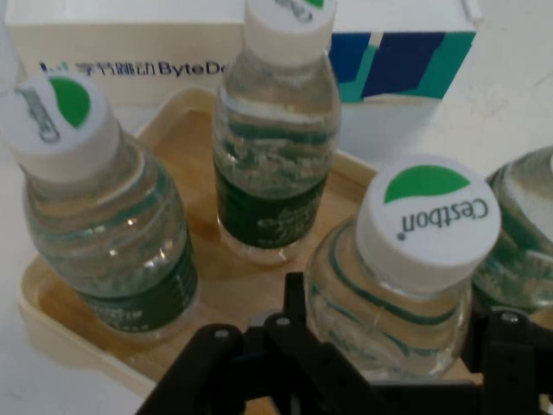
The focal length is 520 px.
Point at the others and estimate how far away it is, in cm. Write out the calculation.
Pixel: (276, 130)
Opposite edges: (212, 131), (338, 131)
Apparent span = 338 - 212 = 126 px
Real span ≈ 5.7 cm
Depth = focal length · real span / apparent span = 520 · 5.7 / 126 = 23.5 cm
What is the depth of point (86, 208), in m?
0.18
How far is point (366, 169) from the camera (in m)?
0.36
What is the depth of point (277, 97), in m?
0.20
